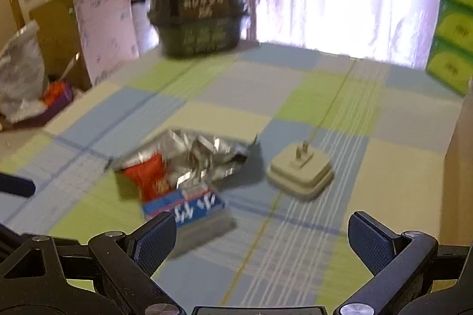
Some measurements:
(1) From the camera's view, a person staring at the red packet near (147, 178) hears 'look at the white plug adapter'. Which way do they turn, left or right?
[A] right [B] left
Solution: A
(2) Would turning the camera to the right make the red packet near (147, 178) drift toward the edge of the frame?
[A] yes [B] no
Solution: A
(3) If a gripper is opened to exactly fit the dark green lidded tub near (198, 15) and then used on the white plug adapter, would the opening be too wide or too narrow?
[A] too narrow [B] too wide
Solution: B
